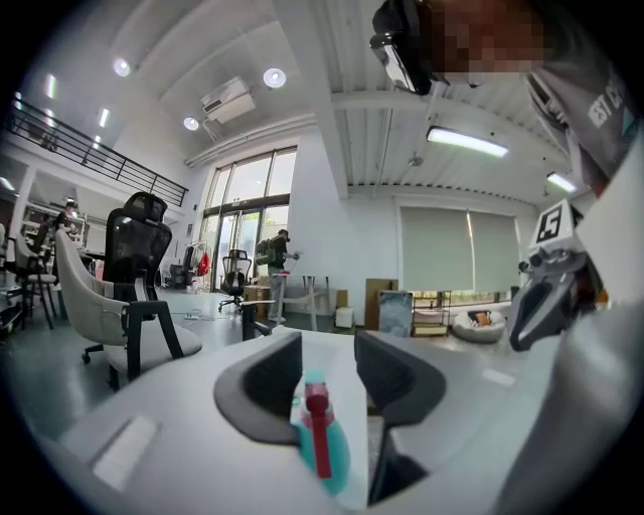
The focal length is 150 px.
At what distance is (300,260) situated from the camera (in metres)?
3.155

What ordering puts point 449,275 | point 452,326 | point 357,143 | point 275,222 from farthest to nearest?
point 275,222 → point 449,275 → point 452,326 → point 357,143

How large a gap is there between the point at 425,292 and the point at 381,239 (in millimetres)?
1409

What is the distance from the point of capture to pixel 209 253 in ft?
12.941

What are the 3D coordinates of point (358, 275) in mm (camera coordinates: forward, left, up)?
(2928, -663, -359)

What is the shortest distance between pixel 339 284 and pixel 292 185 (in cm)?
253.4

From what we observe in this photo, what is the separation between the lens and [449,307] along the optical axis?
7.947 ft

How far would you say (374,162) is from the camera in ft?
7.587

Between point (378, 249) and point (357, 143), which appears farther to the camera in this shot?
point (378, 249)

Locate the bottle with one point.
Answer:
(324, 454)

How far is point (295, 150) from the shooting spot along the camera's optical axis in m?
3.933

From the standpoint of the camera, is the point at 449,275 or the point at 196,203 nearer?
the point at 449,275

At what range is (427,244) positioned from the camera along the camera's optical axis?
9.284 ft

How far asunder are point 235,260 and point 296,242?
1264 mm

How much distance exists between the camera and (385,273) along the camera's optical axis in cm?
284.5

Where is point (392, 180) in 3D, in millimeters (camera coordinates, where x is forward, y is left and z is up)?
(2748, -1377, 1550)

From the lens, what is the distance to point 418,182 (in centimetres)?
267.3

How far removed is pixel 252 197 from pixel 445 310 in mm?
5486
